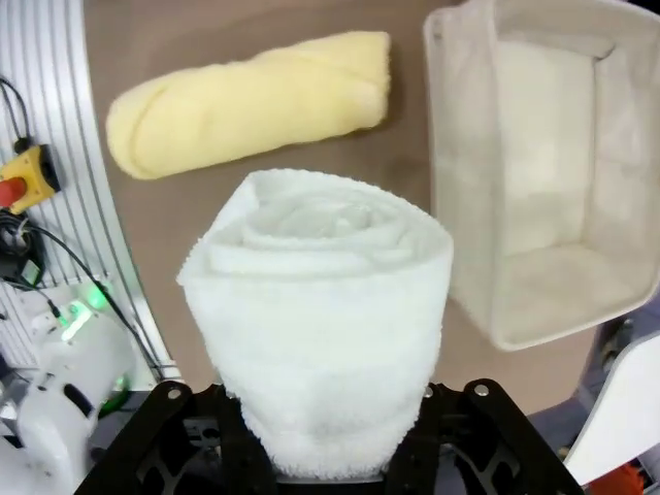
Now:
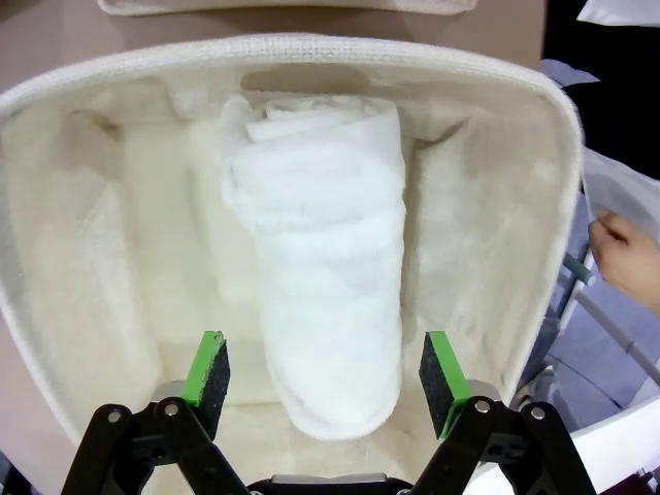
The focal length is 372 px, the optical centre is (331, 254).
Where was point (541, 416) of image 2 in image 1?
on the gripper
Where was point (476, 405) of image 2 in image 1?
on the gripper
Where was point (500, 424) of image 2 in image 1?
on the gripper
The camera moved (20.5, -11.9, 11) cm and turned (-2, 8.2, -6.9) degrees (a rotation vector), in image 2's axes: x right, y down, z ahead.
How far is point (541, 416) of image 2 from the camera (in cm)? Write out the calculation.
In image 1: it moves with the camera, so can't triangulate
Depth by eye: about 8.9 cm
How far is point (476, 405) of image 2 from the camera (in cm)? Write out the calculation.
In image 1: it moves with the camera, so can't triangulate
Depth by eye: about 9.9 cm
